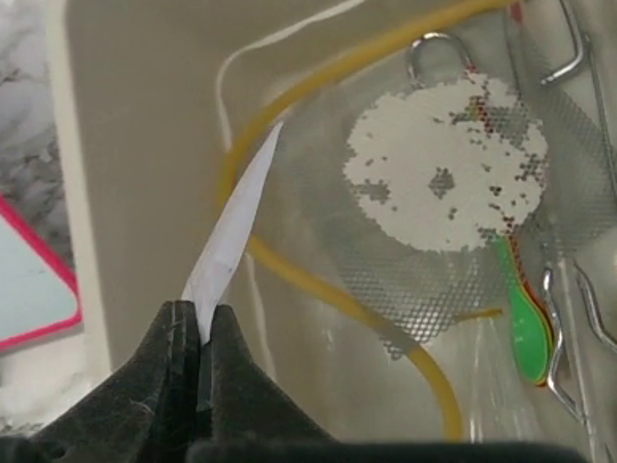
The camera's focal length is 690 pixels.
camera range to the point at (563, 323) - 30.5 cm.
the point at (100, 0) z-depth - 26.5 cm.
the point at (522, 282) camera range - 31.2 cm.
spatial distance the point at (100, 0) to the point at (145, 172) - 7.0 cm.
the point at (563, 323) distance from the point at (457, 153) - 8.5 cm.
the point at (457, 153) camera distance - 29.6 cm.
